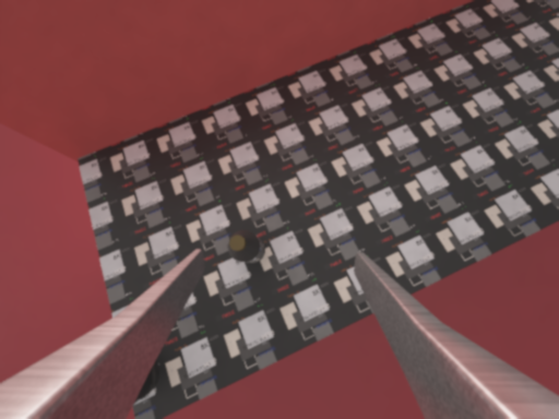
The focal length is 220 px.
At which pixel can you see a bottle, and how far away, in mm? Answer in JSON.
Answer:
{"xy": [249, 248], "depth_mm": 449}

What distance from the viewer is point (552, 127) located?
2.207 feet

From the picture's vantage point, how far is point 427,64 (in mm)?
750

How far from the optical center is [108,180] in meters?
0.69

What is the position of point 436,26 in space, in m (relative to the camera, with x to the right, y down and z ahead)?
(0.571, -0.666, 0.791)

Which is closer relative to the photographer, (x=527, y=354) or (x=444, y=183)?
(x=444, y=183)

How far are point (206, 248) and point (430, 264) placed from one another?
61.6 cm

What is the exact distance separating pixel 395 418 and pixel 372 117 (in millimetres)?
1349

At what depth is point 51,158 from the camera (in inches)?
57.25

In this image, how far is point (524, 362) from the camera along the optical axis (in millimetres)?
1061

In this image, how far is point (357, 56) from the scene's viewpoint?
77.1 cm

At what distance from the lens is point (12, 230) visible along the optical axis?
1.34 meters

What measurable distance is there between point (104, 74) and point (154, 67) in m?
0.12

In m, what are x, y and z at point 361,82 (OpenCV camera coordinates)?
(0.282, -0.435, 0.742)

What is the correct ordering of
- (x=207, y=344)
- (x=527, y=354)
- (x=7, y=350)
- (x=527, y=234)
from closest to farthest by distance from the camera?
(x=207, y=344) < (x=527, y=234) < (x=527, y=354) < (x=7, y=350)

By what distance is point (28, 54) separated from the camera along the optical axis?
438 millimetres

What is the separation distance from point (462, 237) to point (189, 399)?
32.42 inches

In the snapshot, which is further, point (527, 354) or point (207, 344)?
point (527, 354)
